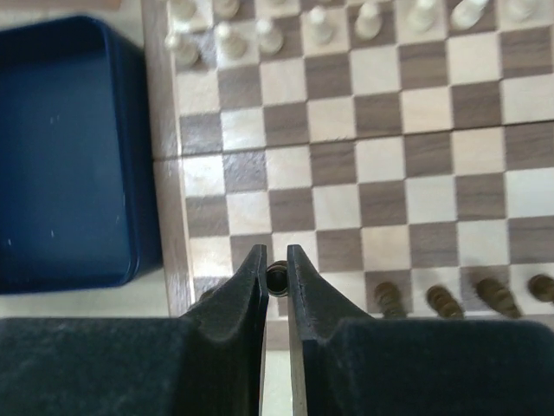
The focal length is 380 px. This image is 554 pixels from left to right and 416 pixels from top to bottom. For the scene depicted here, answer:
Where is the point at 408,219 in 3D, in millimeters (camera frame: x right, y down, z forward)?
(86, 8, 246)

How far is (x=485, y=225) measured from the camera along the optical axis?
0.780 ft

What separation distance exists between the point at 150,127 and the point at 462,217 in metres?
0.23

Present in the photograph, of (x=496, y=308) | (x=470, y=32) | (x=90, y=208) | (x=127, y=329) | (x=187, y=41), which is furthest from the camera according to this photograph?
(x=90, y=208)

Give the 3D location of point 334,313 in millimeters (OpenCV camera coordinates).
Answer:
(12, 22, 80)

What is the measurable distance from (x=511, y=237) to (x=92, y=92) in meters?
0.33

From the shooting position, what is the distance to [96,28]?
0.868 ft

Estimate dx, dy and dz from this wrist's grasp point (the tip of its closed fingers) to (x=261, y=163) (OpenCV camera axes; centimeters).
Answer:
(-1.1, -4.8, 11.2)

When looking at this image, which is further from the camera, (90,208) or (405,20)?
(90,208)

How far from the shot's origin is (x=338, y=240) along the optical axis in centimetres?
25.5

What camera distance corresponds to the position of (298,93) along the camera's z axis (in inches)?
10.04

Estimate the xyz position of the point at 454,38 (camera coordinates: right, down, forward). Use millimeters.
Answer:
(112, -107, 236)

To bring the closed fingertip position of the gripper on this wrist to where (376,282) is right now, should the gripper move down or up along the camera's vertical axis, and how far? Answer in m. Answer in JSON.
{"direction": "down", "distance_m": 0.033}

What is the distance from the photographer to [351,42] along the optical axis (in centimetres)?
24.7

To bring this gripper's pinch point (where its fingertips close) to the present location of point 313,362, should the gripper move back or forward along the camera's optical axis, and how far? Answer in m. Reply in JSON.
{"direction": "back", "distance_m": 0.103}

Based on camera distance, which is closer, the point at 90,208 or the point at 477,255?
the point at 477,255

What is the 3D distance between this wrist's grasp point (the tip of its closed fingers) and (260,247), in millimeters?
11

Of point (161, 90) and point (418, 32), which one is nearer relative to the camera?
point (418, 32)

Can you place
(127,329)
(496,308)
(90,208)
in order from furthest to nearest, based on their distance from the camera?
1. (90,208)
2. (496,308)
3. (127,329)

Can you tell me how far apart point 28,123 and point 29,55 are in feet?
0.18

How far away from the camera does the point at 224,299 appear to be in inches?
3.55

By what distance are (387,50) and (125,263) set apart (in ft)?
0.83

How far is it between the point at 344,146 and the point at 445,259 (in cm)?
10.0

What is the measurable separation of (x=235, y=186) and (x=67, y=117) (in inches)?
6.42

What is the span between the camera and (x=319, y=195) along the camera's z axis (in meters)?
0.26

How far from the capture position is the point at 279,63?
0.26 metres

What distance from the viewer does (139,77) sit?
27.1 centimetres
